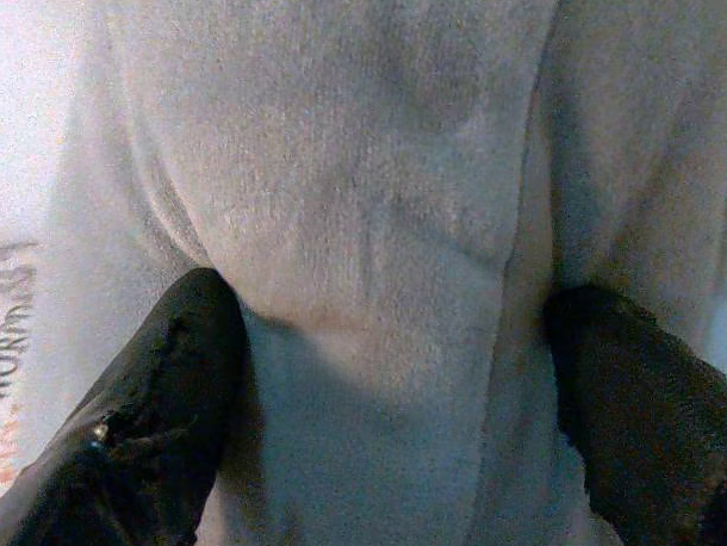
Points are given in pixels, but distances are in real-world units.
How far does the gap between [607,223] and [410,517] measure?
0.197 ft

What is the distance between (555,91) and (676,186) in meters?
0.03

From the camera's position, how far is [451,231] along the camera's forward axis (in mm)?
68

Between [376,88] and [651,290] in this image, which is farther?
[651,290]

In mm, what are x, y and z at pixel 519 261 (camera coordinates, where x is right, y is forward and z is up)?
(25, 78, 2)

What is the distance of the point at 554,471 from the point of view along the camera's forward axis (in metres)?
0.09

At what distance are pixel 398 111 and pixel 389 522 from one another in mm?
63

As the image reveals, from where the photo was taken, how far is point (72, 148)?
0.351 ft

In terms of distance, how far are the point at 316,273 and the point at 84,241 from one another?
6.8 centimetres

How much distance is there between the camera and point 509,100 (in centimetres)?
6.5

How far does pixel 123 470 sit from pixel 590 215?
0.262 ft

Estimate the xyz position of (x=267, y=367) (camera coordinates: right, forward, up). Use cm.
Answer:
(-1.7, 8.4, -1.6)

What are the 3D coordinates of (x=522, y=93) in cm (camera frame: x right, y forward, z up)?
(2.2, 6.5, 2.4)

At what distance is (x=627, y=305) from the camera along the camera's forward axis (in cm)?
8.1

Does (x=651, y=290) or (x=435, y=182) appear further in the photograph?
(x=651, y=290)

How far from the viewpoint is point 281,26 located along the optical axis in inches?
2.47

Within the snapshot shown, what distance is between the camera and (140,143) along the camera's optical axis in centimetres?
8.8

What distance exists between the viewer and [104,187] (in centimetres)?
10.2

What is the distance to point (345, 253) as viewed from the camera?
2.75 inches

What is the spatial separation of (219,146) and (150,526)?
52 mm

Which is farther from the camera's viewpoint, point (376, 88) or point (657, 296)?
point (657, 296)
